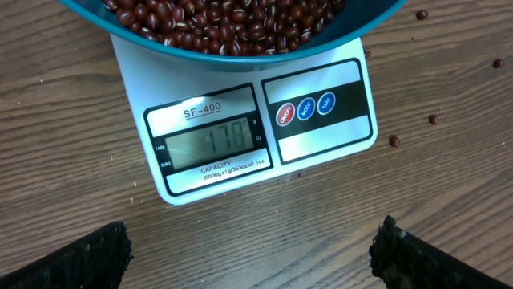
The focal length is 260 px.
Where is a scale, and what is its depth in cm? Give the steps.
Position in the image: (237, 128)
Edges: (136, 123), (365, 58)
Span in the image = √((365 − 136)² + (123 − 58)²) = 238 px
Actual span ≈ 15.1 cm
Depth = focal length × actual span ÷ span in the image = 260 × 15.1 ÷ 238 = 16.5 cm
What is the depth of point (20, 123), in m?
0.163
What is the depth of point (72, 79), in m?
0.167
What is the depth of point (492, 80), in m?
0.210
